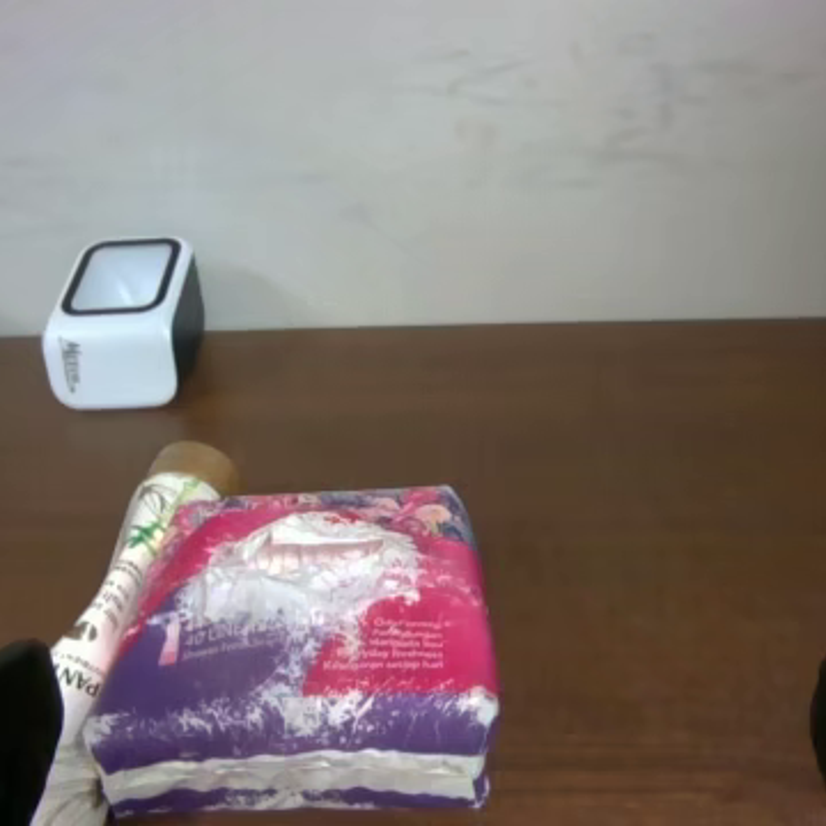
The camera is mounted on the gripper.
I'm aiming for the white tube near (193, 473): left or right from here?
left
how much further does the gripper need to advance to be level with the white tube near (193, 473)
9.5 inches
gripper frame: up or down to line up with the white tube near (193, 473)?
down
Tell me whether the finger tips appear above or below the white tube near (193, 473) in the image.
below
